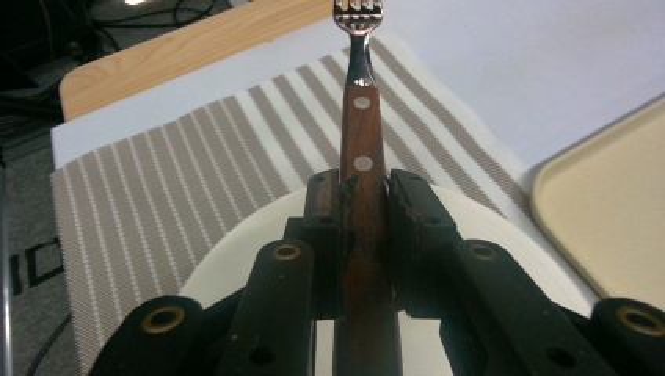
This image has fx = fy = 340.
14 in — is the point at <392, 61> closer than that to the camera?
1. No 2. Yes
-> 2.
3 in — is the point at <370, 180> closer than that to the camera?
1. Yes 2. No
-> 2.
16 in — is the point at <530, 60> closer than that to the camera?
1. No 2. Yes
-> 2.
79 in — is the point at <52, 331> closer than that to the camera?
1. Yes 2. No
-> 1.
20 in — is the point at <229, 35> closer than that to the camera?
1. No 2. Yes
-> 2.
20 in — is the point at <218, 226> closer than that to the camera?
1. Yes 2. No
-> 1.
